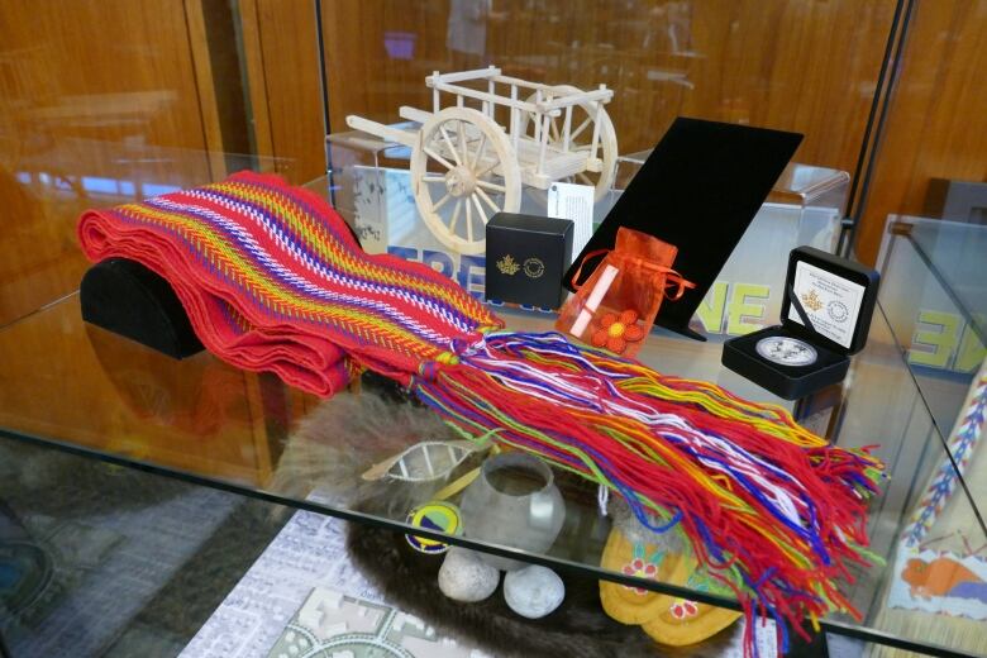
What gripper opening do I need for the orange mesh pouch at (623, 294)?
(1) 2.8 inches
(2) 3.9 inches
2

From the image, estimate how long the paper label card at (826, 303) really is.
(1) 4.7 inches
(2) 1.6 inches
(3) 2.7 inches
3

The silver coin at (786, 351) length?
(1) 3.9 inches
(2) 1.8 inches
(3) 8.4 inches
2

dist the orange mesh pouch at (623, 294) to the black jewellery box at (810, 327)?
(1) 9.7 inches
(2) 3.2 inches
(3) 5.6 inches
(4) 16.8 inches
3

